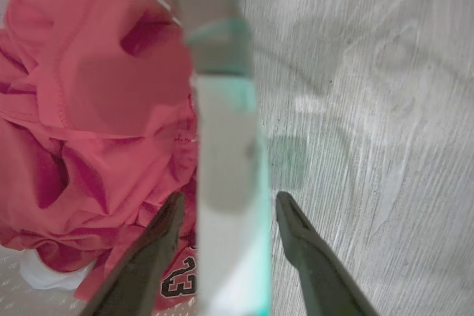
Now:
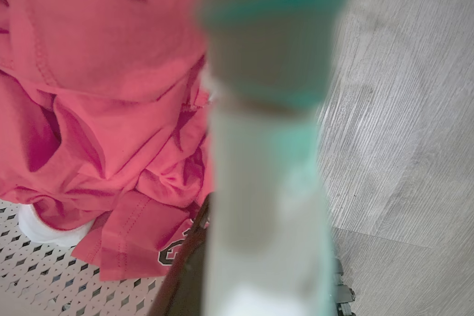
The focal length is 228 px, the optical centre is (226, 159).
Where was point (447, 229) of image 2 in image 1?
out of view
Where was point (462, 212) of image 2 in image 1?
out of view
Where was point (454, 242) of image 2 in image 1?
out of view
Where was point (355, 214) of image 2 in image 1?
out of view
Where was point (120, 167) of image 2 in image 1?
moved
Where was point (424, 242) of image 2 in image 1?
out of view
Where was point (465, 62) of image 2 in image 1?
out of view
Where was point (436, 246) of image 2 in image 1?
out of view
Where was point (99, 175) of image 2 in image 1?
moved
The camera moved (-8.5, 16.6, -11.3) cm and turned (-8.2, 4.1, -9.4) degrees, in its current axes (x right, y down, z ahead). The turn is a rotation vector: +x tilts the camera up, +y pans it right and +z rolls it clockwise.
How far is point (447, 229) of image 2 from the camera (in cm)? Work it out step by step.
Match in image 1: out of view, so can't triangulate
Estimated depth ≈ 36.5 cm
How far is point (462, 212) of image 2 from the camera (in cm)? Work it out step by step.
Match in image 1: out of view, so can't triangulate
Estimated depth ≈ 35.4 cm
